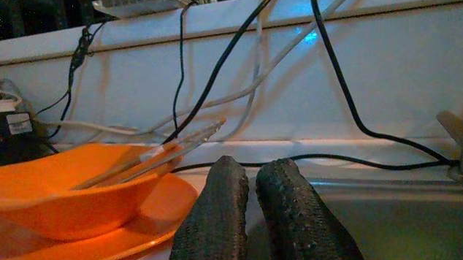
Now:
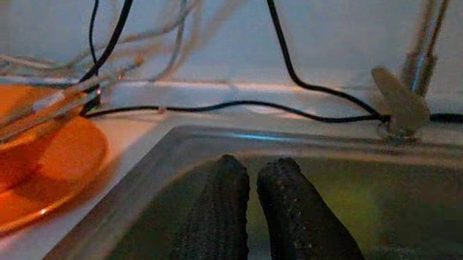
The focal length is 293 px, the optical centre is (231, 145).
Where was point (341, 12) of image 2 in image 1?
[394, 71]
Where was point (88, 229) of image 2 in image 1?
hidden
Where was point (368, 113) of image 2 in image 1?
[435, 159]
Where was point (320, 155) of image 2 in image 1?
[395, 198]
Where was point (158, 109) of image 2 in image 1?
hidden
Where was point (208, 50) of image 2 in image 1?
[274, 111]
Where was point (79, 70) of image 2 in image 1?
[159, 135]
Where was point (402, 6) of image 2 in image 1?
[453, 62]
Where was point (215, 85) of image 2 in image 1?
[280, 141]
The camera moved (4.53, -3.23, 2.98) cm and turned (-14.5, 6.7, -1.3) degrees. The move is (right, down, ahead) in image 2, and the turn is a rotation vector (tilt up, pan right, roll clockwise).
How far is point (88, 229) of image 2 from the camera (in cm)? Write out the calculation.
Same point in image 1: hidden, so can't triangulate
Estimated depth ≈ 20.5 cm
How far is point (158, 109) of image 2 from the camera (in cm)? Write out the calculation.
Same point in image 1: hidden, so can't triangulate
Estimated depth ≈ 39.7 cm
